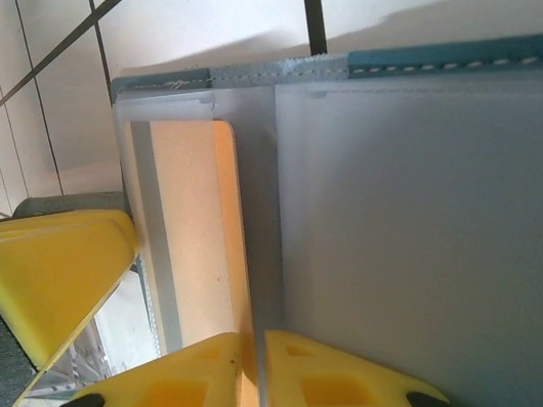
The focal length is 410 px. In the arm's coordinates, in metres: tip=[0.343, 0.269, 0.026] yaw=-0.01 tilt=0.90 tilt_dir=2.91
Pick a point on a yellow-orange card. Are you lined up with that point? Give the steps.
Yellow-orange card: at (189, 219)
Going straight down, the gripper lands at: (254, 351)
Offset right in the image ≈ -0.026 m
Offset up in the image ≈ 0.025 m
Image right, in the arm's axes = (cos(yaw), sin(yaw)) = (cos(-0.01), sin(-0.01)) = (1.000, -0.010)
Image up, in the arm's axes = (-sin(yaw), cos(yaw)) = (0.010, 1.000)
Move = offset right * image right + offset up * image up = -0.026 * (1.000, -0.010) + 0.025 * (0.010, 1.000) = (-0.026, 0.025) m
Target = tip + move = (0.343, 0.269) + (-0.026, 0.025) = (0.317, 0.294) m
Distance to move = sqrt((-0.026)^2 + 0.025^2) = 0.036 m
Lined up (within 0.02 m)? 0.036 >= 0.02, so no
